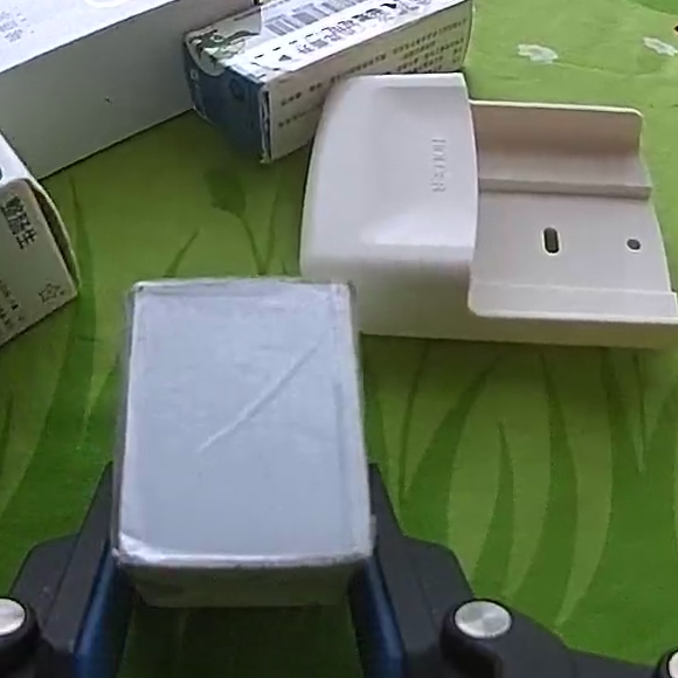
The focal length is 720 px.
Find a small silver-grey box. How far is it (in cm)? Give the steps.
Pixel: (240, 428)
Edge pixels: (122, 443), (364, 439)
Size in the image = sqrt((364 - 122)**2 + (443 - 439)**2) = 242 px
Actual size ~ 3.3 cm
Distance = focal length * actual size / size in the image = 720 * 3.3 / 242 = 9.8 cm
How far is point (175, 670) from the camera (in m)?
0.11
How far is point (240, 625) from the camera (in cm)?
11.6
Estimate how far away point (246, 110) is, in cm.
16.3
